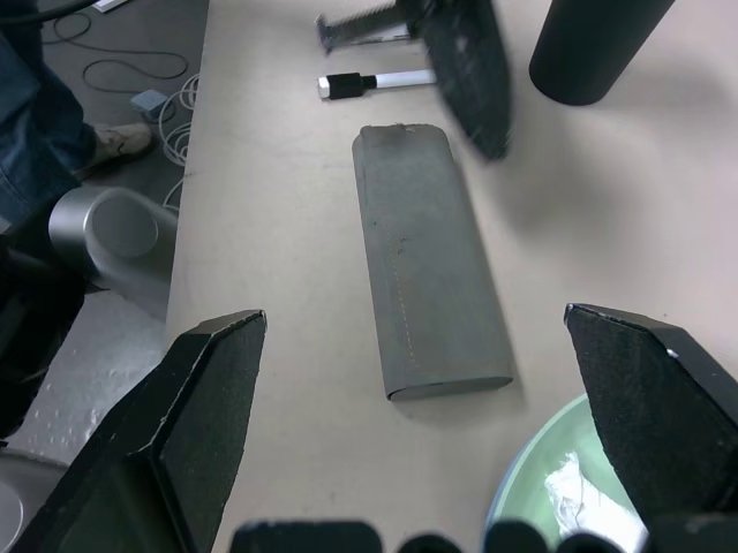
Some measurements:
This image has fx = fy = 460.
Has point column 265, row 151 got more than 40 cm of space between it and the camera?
nope
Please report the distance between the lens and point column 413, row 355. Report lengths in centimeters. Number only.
20.6
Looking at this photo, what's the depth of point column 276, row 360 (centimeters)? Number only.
21.6
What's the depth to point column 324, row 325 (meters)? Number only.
0.224
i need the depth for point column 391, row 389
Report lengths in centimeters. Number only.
19.9
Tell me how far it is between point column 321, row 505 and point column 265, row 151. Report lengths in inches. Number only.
7.7
